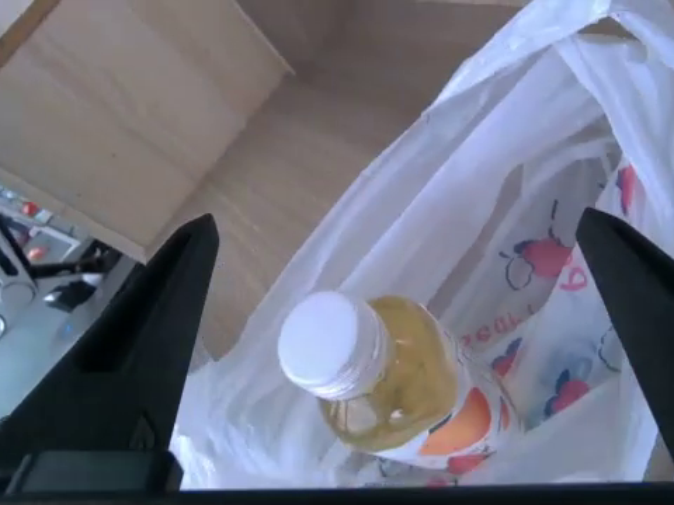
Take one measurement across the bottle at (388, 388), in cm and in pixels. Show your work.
True size ≈ 6.3 cm
Edges: (342, 440), (442, 330)
Size in the image = √((442 − 342)² + (440 − 330)²) = 149 px
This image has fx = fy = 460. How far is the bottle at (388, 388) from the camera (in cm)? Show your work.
Depth = focal length × true size / size in the image = 460 × 6.3 / 149 = 19.4 cm
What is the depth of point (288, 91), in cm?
62.9
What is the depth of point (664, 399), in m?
0.088
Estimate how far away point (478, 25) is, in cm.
47.7
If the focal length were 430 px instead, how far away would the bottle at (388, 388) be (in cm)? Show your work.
Depth = focal length × true size / size in the image = 430 × 6.3 / 149 = 18.2 cm
